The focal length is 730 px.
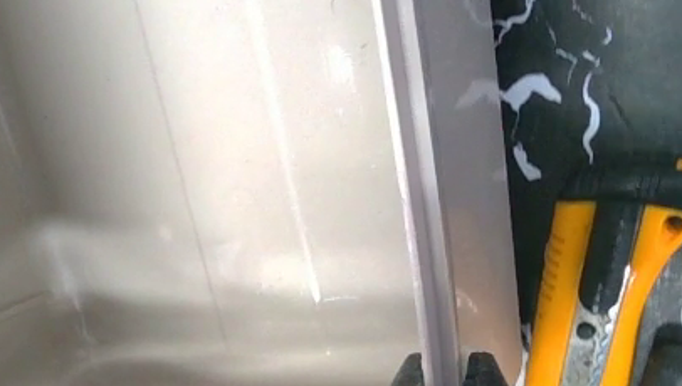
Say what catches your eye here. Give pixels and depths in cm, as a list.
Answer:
- yellow-and-black utility knife (603,299): 19.7 cm

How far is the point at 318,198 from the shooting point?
23.8 centimetres

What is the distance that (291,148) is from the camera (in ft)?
0.78

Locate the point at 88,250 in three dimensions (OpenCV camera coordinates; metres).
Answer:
(-0.091, 0.022, 0.283)

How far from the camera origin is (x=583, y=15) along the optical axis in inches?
7.51

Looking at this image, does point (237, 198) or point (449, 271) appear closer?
point (449, 271)

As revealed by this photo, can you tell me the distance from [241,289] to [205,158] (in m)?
0.05

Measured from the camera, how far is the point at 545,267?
20.7cm

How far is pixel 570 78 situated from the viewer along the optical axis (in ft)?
0.64

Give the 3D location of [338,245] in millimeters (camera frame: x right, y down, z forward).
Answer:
(0, 17, 239)

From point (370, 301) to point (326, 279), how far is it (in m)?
0.02

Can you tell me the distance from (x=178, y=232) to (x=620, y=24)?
6.36 inches

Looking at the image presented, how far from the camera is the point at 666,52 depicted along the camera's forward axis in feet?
0.60

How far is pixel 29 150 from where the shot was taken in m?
0.28

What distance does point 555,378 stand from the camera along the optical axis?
20.6 centimetres

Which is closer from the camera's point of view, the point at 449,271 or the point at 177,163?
the point at 449,271

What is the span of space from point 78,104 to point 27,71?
0.02 meters

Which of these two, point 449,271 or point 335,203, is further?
point 335,203
